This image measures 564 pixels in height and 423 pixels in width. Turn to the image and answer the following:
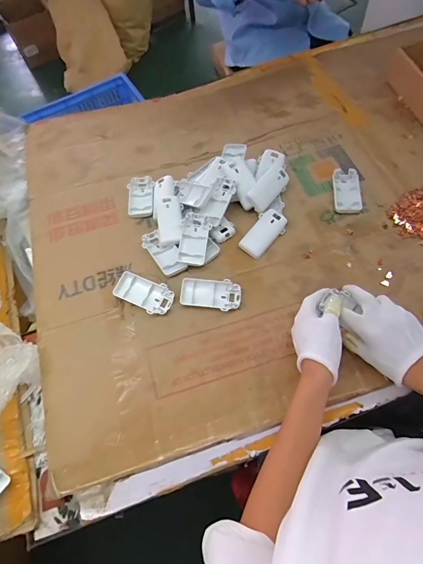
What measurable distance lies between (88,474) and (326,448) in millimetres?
311

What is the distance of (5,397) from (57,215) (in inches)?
13.02

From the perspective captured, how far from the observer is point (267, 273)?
0.56m

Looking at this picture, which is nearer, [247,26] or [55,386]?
[55,386]

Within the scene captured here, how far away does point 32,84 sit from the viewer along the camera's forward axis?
1913mm

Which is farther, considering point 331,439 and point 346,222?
point 346,222

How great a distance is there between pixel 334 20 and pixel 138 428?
115.2cm

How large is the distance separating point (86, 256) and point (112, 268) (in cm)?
5.6

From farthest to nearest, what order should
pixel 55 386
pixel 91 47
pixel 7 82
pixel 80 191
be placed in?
1. pixel 7 82
2. pixel 91 47
3. pixel 80 191
4. pixel 55 386

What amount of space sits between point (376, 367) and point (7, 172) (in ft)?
2.56

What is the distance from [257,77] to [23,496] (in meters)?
0.89

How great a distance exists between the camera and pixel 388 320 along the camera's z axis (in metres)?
0.46

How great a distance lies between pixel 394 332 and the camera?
44.4 cm

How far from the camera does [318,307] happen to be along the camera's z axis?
0.51 metres

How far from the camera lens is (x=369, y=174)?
2.000ft

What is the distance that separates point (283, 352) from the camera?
19.96 inches

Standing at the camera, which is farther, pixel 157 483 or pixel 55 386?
pixel 55 386

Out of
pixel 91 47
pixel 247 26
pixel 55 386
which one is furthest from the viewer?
pixel 91 47

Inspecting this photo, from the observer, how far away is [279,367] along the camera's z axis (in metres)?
0.50

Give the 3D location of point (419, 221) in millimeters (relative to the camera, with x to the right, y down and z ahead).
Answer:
(345, -101, 561)

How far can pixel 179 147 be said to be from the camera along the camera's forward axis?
2.343 feet

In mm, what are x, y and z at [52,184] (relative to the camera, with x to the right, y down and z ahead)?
(-321, -196, 680)

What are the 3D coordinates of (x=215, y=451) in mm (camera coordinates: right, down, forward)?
(5, 233, 464)
